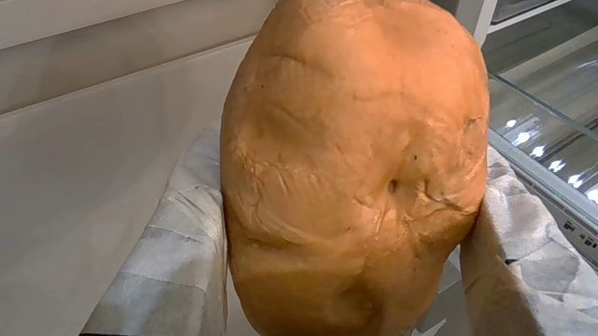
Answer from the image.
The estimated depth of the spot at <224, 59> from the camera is 24.9 centimeters.
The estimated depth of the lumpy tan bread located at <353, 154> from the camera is 10.2 centimeters.
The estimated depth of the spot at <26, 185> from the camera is 22.7 centimeters.
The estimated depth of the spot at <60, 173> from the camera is 23.4 centimeters.
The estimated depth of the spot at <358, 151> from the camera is 10.2 centimeters.
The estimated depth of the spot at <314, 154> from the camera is 10.3 centimeters.
